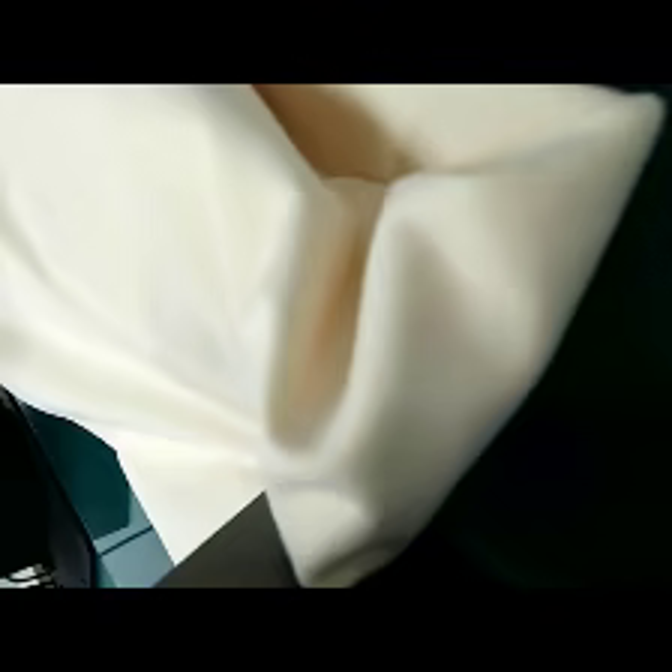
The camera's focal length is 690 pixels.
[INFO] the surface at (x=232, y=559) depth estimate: 11.1 cm
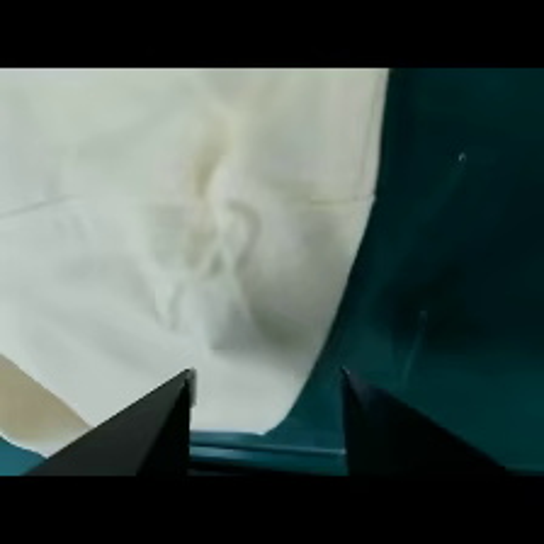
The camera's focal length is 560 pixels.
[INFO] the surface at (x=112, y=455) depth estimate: 11.1 cm
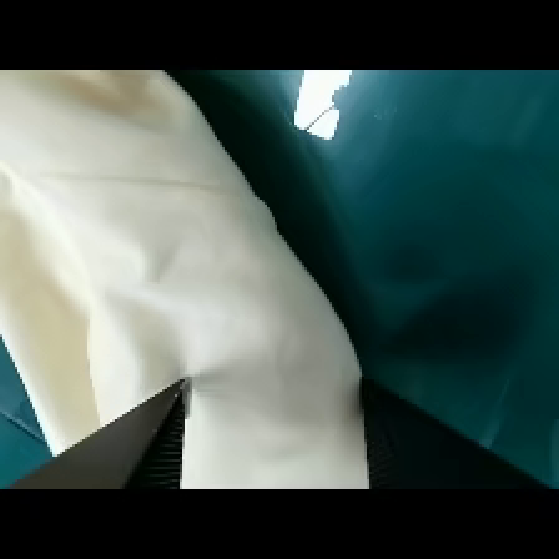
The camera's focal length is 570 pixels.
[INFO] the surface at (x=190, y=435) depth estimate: 17.4 cm
